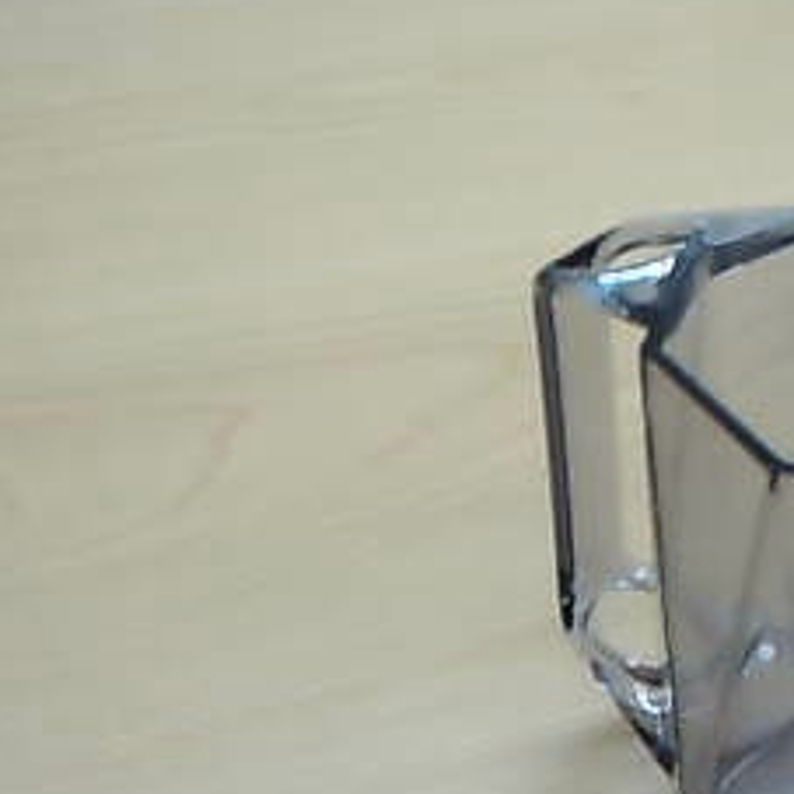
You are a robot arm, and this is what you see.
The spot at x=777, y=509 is 9.5 cm above the work surface.
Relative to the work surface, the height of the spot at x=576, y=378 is 7.7 cm.
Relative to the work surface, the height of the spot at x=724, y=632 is 7.0 cm.
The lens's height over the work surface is 21.4 cm.
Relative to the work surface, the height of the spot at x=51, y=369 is 0.0 cm.
